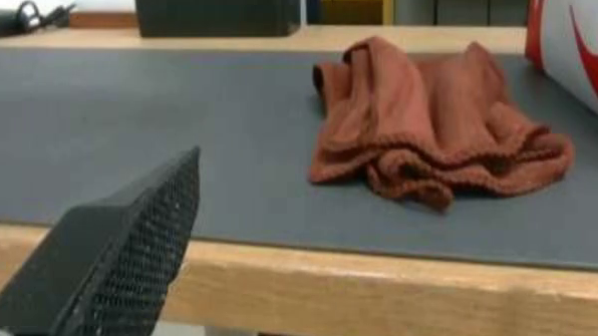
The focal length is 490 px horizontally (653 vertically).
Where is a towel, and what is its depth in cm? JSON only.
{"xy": [440, 144], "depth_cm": 24.6}
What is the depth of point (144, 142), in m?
0.307
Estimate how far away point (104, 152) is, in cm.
28.9
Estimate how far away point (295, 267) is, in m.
0.182
